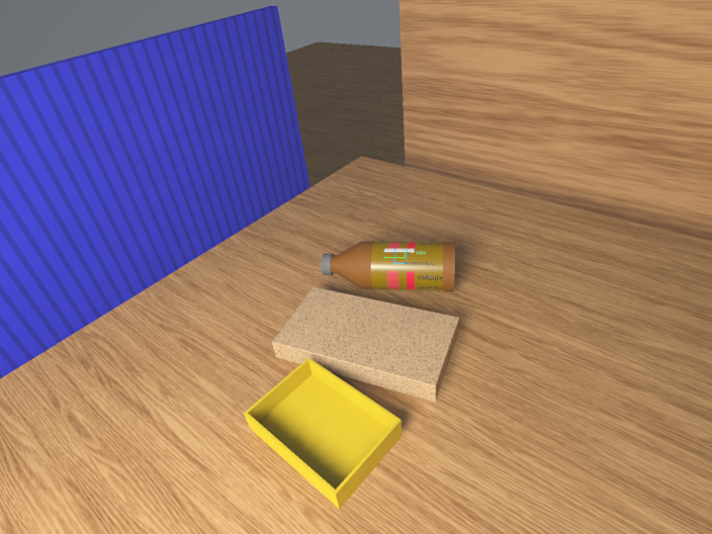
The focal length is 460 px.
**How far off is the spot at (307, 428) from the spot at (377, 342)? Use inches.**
4.8 in.

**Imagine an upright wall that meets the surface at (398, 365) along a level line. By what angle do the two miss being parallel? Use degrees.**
90°.

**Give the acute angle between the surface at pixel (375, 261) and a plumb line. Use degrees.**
46°.

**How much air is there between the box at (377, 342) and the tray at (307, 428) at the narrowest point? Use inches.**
0.3 in.

